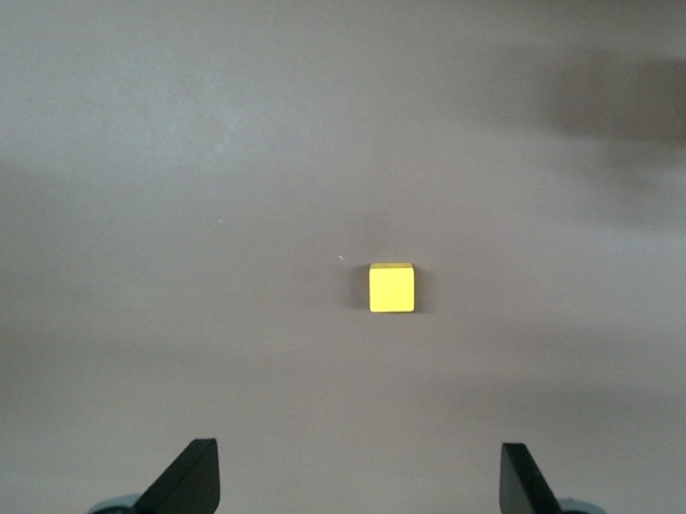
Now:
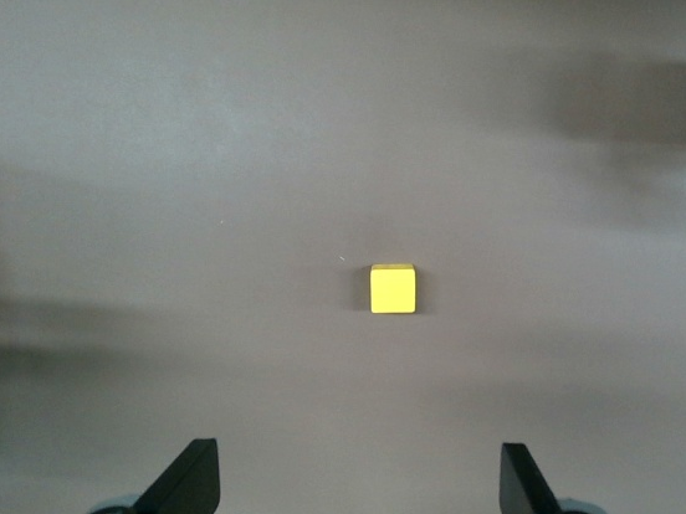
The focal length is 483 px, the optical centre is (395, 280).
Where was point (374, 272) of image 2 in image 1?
[373, 271]
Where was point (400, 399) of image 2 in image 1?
[399, 398]
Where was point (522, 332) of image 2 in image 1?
[521, 330]
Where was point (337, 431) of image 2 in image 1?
[336, 431]
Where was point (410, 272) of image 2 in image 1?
[409, 271]
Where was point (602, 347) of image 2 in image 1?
[601, 345]
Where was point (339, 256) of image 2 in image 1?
[338, 255]
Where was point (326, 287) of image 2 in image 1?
[324, 286]
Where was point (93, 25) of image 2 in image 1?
[91, 24]
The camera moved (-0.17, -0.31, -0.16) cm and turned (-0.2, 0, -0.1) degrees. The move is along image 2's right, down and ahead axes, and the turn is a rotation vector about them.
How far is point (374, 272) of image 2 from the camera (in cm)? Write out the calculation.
Same point in image 1: (373, 271)
Lens distortion: small
Corrected for the turn = (373, 271) rotated by (0.2, 0, 0.1) degrees = (373, 269)
Parallax in y = 269 − 272 = -3 px, too small to triangulate
Depth by eye ≈ 53.8 cm
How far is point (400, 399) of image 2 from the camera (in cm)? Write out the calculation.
Same point in image 1: (399, 398)
Lens distortion: small
Corrected for the turn = (399, 398) rotated by (0.2, 0, 0.1) degrees = (399, 396)
Parallax in y = 396 − 399 = -3 px, too small to triangulate
Depth by eye ≈ 61.2 cm
